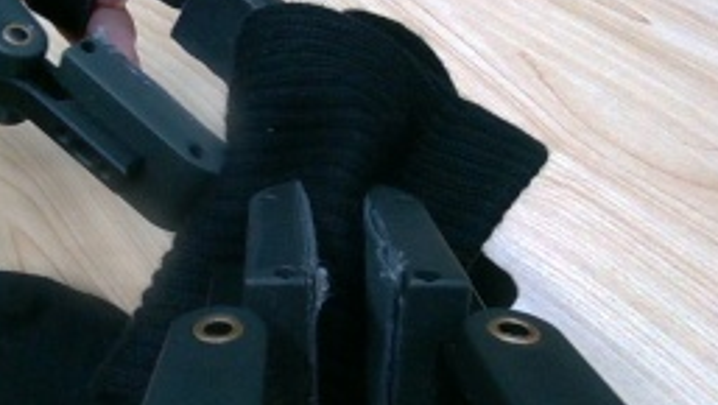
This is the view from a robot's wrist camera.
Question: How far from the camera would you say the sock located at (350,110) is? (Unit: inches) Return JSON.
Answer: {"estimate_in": 4.0}

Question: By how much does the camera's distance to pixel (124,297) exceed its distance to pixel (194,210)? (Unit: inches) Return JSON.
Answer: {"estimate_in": 4.7}

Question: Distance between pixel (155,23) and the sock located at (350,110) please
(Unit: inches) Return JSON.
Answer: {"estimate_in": 9.4}

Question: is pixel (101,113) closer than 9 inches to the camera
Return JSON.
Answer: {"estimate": true}

